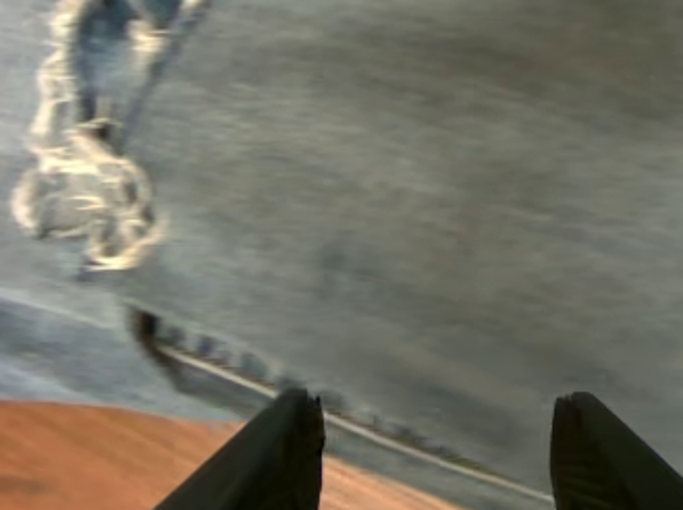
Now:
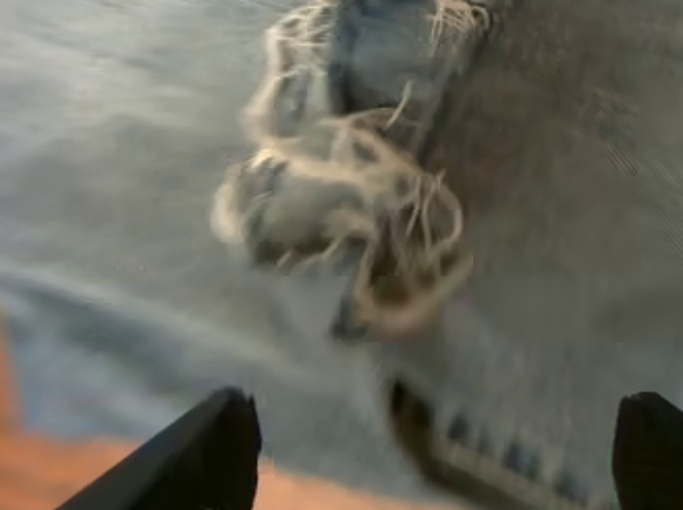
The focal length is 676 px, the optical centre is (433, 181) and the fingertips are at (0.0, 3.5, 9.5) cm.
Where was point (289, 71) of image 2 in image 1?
[60, 98]
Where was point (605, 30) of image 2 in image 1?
[251, 41]
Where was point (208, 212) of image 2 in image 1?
[11, 208]
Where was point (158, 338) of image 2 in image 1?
[15, 315]
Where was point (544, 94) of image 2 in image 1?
[207, 93]
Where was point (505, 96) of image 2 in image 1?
[181, 98]
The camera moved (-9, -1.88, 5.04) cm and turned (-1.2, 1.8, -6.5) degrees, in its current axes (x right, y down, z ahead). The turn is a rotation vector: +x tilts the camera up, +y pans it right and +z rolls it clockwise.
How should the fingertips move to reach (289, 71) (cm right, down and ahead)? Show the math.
In image 1: (60, 98)
Lens distortion: small
Corrected for the turn = (60, 98) rotated by (1.2, -1.8, 6.5) degrees = (43, 38)
Shift in x = 43 - 289 = -246 px
Pixels from centre = 43 - 433 = -390 px
Depth = (focal length * move right - pixels from centre * move ahead) / shift = (676 * (-9) - (-390) * 5.04) / (-246) = (-6084 - (-1965.6)) / (-246) = -4118.4 / (-246) = 16.7 cm
Right of the camera = (x - centre x) * depth / focal length = (289 - 433) * 16.7 / 676 = -3.6 cm
Down from the camera = (y - centre y) * depth / focal length = (71 - 181) * 16.7 / 676 = -2.7 cm
Offset = (right, down, depth) - fingertips = (-3.6, -2.7, 16.7) - (0.0, 3.5, 9.5) = (-3.6, -6.2, 7.2) cm
If I closed now, would that point be between the fingertips? no
